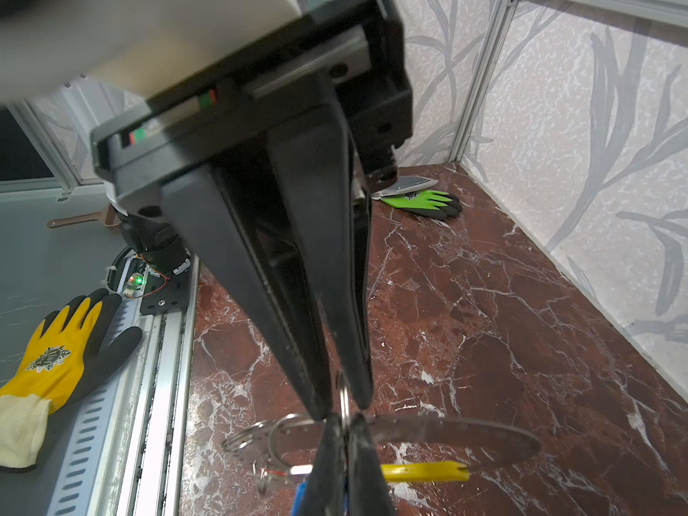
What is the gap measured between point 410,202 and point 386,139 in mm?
609

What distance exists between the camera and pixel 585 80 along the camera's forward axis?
1.807 ft

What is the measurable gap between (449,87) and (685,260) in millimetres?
593

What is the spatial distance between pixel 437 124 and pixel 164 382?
2.818ft

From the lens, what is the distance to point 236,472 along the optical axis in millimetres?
343

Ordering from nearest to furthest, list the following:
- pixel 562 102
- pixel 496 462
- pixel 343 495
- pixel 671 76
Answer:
pixel 343 495 < pixel 496 462 < pixel 671 76 < pixel 562 102

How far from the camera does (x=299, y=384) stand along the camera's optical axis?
8.7 cm

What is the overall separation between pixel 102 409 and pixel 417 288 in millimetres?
502

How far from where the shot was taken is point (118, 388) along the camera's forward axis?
39.3 centimetres

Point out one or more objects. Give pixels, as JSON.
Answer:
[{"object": "keyring", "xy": [262, 444]}]

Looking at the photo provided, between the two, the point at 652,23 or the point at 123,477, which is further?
the point at 652,23

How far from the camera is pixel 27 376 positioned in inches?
14.03

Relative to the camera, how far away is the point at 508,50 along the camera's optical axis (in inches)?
27.41

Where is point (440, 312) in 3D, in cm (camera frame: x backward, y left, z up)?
(-51.3, -16.9, -9.0)

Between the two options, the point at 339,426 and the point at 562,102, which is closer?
the point at 339,426

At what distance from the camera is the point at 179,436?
0.363 metres

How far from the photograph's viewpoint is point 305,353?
90mm

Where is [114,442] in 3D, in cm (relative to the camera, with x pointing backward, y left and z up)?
(-35.2, 28.1, -21.2)
